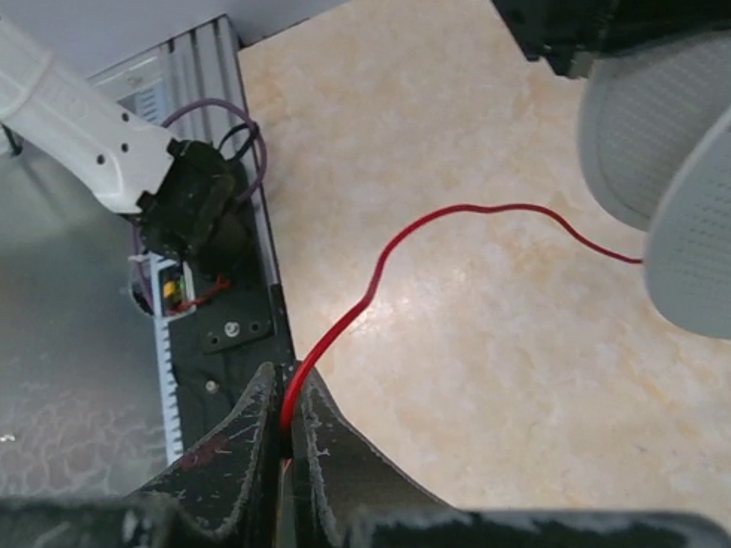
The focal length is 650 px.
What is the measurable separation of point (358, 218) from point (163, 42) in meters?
0.368

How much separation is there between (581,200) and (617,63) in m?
0.314

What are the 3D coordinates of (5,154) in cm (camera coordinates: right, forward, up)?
(-44.9, 76.4, 15.0)

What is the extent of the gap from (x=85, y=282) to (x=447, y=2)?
466mm

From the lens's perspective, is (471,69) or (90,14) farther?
(90,14)

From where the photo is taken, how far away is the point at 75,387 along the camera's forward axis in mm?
596

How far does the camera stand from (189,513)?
0.217ft

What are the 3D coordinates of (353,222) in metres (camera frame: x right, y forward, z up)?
(-0.012, 0.589, 0.046)

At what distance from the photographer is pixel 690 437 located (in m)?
0.449

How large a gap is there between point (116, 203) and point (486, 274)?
294 millimetres

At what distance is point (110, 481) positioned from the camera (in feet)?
1.789

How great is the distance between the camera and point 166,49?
75.4 centimetres

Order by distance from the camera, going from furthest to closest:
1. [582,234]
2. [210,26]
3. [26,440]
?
1. [210,26]
2. [26,440]
3. [582,234]

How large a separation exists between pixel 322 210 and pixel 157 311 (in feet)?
0.610

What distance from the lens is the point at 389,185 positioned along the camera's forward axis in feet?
1.948

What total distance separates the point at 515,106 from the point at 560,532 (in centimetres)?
59.1

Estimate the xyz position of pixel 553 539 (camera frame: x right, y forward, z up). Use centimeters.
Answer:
(0.9, 3.3, -1.3)

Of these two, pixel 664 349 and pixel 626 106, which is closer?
pixel 626 106

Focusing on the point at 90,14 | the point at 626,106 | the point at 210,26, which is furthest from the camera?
the point at 210,26

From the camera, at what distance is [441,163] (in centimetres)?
58.7

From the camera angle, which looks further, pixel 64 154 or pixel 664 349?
pixel 664 349

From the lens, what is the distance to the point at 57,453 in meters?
0.572

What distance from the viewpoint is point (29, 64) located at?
0.390 meters
